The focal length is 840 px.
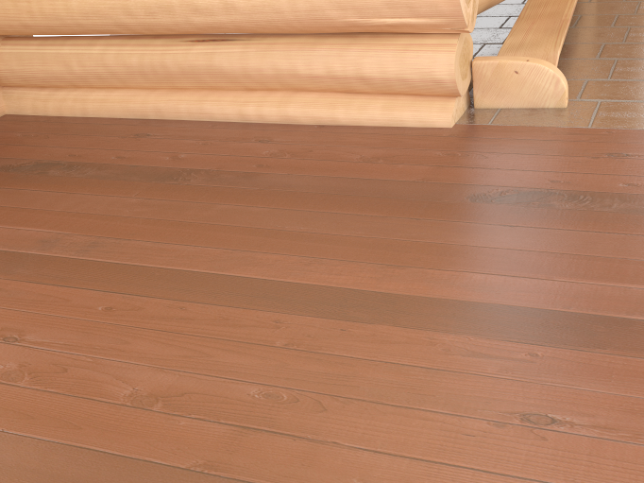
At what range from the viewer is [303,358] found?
2.68m

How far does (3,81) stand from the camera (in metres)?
5.62

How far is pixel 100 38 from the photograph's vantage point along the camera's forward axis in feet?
17.3

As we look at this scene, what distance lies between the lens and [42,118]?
17.9 ft

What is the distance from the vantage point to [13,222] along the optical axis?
3971mm

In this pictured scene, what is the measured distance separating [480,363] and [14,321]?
5.61 feet

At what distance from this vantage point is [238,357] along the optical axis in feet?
8.96

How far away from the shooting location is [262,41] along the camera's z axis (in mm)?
4772

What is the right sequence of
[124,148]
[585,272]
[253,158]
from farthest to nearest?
1. [124,148]
2. [253,158]
3. [585,272]

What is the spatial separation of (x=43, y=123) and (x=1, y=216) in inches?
57.2

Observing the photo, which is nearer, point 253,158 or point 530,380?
point 530,380

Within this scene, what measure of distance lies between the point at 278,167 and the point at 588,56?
2.36 m

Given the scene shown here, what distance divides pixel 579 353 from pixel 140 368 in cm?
139

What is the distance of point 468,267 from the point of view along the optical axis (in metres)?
3.06

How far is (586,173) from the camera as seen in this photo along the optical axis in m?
3.66

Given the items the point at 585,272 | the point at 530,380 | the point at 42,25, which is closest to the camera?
the point at 530,380

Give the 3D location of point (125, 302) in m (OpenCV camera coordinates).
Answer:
(-0.72, 0.23, 3.15)

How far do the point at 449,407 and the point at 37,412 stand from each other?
1247 mm

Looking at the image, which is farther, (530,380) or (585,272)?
(585,272)

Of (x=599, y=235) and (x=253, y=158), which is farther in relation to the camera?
(x=253, y=158)

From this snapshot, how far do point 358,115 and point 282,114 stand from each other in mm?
457

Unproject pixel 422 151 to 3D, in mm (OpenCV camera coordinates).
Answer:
(501, -447, 4137)

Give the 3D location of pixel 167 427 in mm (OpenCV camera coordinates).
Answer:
(-443, 536, 2463)
